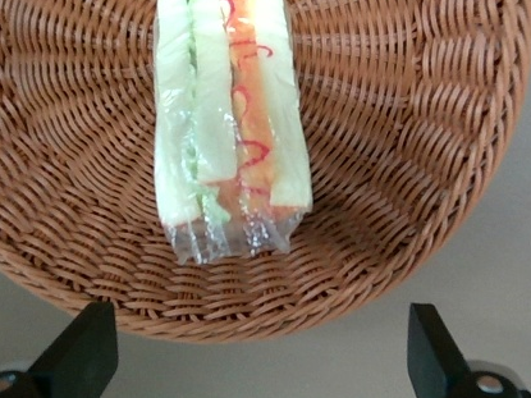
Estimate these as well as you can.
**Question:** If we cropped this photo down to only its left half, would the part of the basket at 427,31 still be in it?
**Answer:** no

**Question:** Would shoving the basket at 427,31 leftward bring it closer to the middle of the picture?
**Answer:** yes

